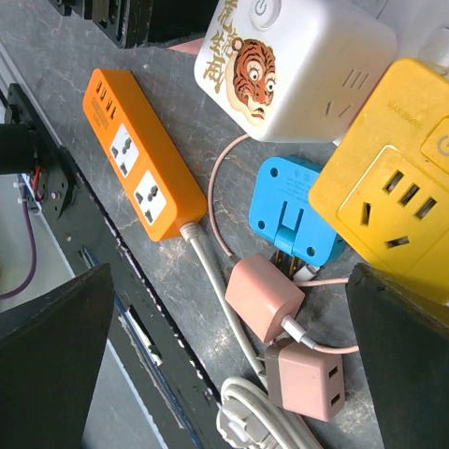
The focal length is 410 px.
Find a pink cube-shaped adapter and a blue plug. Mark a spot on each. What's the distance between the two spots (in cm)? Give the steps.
Pink cube-shaped adapter: at (265, 296), depth ≈ 24.8 cm
Blue plug: at (284, 219), depth ≈ 25.1 cm
Offset across the image ≈ 4.9 cm
Depth offset = 25.1 − 24.8 = 0.3 cm
Straight-line distance = √(offset across the image² + depth offset²) = √(4.9² + 0.3²) = 4.9 cm
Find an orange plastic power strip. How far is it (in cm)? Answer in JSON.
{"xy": [158, 181], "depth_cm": 31.0}
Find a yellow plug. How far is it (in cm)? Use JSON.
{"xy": [441, 181], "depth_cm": 11.6}
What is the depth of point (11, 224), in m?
0.646
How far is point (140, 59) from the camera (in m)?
0.352
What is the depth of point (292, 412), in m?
0.283
